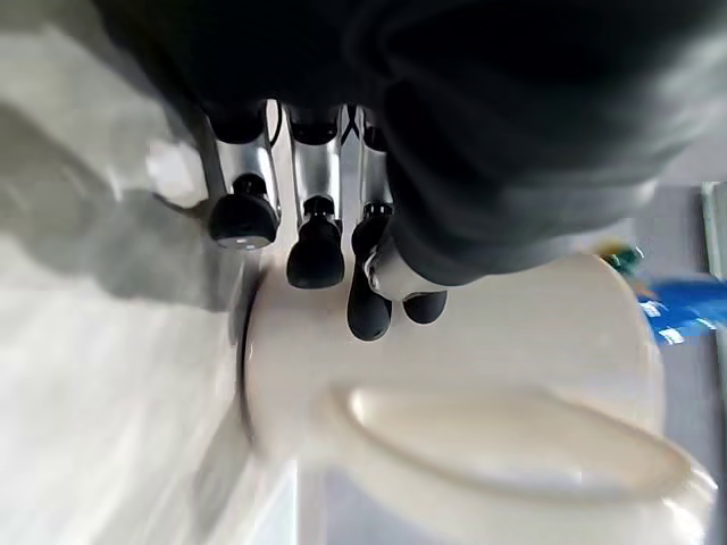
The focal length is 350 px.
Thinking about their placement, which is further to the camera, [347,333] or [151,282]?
[347,333]

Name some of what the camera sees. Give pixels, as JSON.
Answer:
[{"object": "white cup", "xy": [454, 363]}]

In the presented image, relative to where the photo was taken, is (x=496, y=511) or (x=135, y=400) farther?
(x=496, y=511)

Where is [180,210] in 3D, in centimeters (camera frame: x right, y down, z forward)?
(-5.5, -2.4, 10.3)

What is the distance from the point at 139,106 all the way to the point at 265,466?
18.2 centimetres

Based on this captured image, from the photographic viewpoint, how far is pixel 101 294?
0.077 meters

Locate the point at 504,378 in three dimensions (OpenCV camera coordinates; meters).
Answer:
(0.055, 0.035, 0.144)

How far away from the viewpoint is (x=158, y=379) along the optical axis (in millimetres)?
99

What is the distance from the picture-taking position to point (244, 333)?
6.55 inches

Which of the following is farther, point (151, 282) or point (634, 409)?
point (634, 409)

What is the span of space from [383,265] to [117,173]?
2.62 inches

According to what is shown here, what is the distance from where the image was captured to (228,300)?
137 millimetres

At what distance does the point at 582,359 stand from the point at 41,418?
0.163m

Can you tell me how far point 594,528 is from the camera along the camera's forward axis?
0.415 ft

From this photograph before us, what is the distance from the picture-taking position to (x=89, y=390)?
0.246 ft

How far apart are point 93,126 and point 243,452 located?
15.0cm

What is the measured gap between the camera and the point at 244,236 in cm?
11.9

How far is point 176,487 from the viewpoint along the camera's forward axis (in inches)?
4.40
